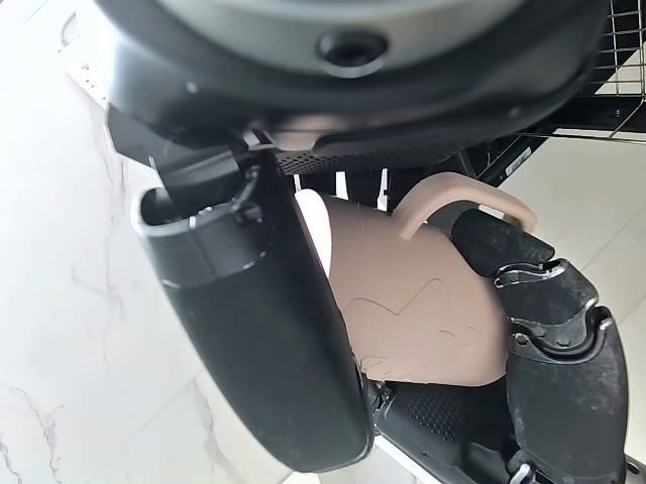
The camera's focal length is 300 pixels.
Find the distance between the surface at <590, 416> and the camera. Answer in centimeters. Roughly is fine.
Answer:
The depth is 12 cm.
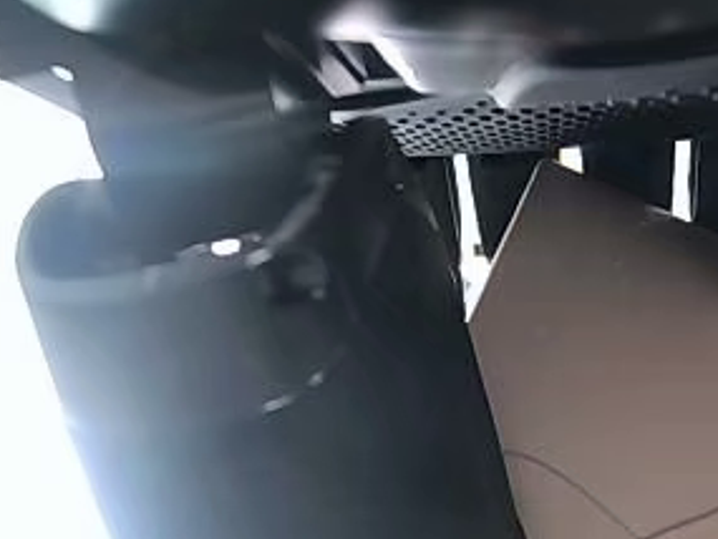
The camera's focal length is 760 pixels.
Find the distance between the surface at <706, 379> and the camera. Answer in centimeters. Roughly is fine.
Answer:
The depth is 8 cm.
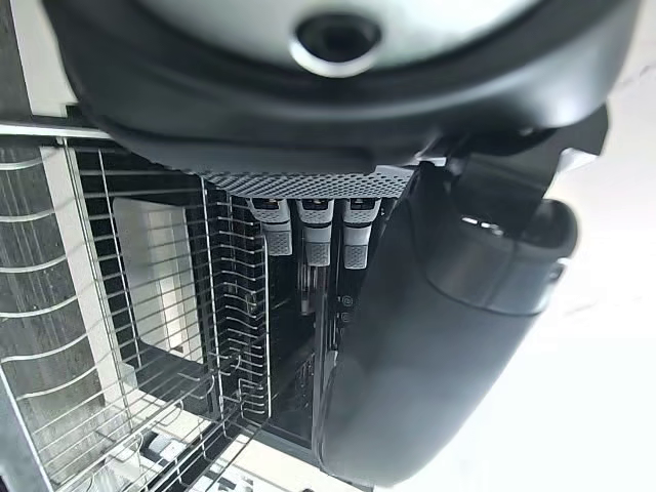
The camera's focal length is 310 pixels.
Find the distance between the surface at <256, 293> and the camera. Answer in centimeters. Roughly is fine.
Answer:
The depth is 50 cm.
